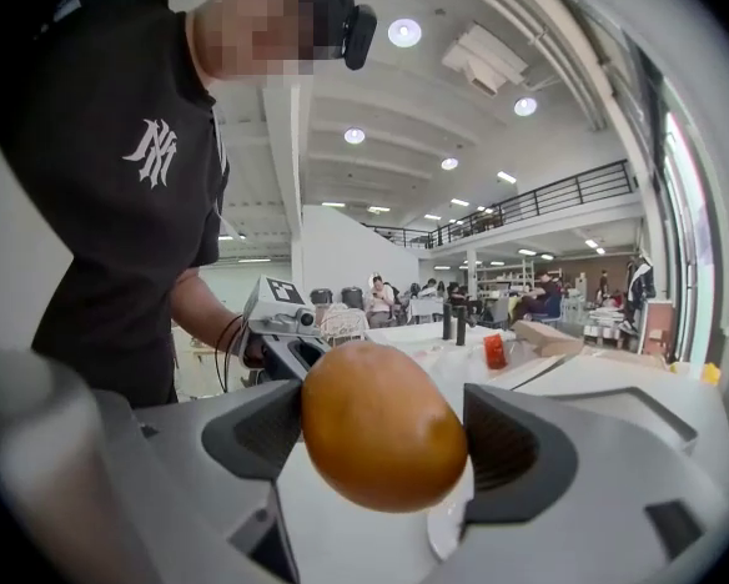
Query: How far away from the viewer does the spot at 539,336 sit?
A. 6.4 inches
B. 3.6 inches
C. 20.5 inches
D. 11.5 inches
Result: C.
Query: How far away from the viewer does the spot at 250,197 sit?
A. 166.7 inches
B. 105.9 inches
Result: B.
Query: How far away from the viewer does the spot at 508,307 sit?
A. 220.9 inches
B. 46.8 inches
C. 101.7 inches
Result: C.
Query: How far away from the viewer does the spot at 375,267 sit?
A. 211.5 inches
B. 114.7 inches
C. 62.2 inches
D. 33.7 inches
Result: A.
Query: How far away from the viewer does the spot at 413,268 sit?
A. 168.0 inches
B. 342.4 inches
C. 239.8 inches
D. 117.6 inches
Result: C.
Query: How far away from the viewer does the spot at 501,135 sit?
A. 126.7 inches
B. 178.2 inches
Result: A.
